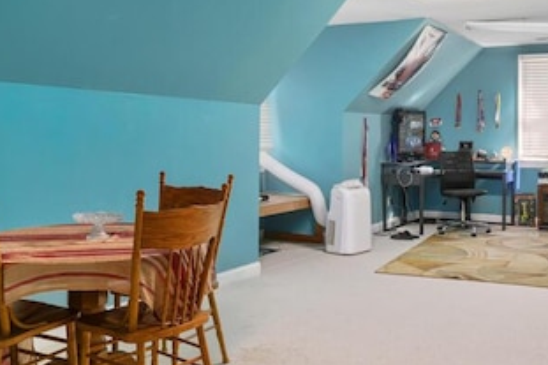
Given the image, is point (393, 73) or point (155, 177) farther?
point (393, 73)

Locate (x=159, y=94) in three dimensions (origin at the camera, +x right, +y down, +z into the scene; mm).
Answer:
(-836, -661, 4774)

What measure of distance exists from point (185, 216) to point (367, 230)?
4495 millimetres

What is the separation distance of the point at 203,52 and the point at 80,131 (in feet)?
3.41

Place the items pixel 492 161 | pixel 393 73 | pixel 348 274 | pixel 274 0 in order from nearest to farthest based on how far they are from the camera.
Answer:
pixel 274 0 → pixel 348 274 → pixel 393 73 → pixel 492 161

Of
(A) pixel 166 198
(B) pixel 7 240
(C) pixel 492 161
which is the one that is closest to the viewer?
(B) pixel 7 240

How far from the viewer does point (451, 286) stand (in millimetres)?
5260

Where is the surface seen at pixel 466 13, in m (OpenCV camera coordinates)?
(2.10, -1.85, 6.59)

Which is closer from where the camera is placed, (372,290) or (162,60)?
(162,60)

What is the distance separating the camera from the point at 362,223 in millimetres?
6831

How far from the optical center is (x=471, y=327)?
4.15 meters

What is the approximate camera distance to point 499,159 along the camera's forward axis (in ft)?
29.1

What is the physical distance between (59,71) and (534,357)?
3.27m

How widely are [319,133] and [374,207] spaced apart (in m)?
1.29

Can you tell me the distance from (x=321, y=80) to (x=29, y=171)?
4.32m

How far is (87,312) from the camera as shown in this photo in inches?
119

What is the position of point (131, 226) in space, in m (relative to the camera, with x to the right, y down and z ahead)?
(-0.73, 0.22, 3.39)

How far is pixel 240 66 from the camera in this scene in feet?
16.6

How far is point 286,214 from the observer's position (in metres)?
7.69

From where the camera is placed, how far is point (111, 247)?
2.77 metres

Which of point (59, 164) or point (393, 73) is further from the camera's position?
point (393, 73)

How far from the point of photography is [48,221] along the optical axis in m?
4.01

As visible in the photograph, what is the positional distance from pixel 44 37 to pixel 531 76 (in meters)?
7.31
